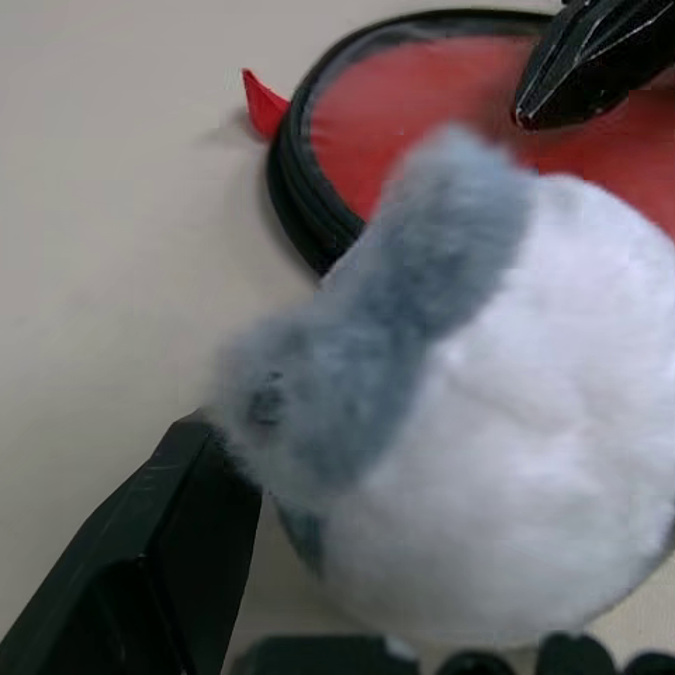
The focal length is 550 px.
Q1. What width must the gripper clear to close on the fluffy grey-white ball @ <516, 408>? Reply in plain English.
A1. It measures about 0.065 m.

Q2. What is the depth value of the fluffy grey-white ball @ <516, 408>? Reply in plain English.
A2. About 0.061 m.

